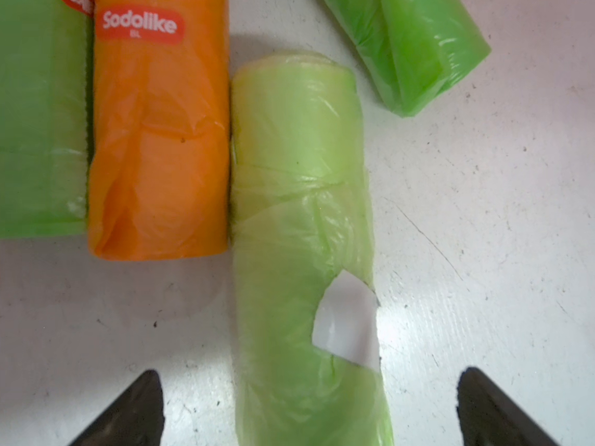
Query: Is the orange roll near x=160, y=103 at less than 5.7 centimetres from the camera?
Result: Nope
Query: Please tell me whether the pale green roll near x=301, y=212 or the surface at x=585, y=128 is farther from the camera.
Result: The surface at x=585, y=128
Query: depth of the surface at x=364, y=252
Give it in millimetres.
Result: 119 millimetres
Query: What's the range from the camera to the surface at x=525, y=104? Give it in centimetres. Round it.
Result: 19 centimetres
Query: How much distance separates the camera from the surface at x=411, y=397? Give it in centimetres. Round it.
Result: 17 centimetres
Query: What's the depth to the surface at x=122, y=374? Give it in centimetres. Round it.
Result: 14 centimetres
